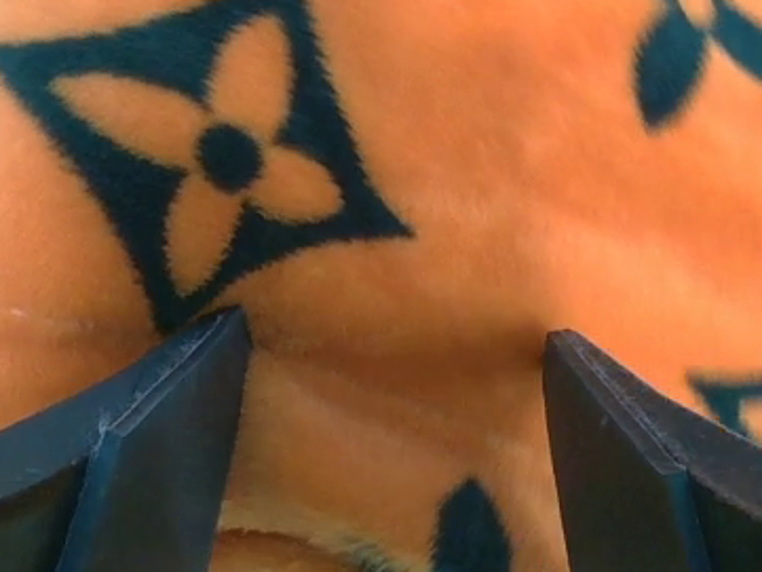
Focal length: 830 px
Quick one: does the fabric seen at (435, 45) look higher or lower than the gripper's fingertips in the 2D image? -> higher
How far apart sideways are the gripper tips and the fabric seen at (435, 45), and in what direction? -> right 0.7cm
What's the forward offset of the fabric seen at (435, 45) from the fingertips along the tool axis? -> 3.4cm
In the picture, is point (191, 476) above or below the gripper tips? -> below
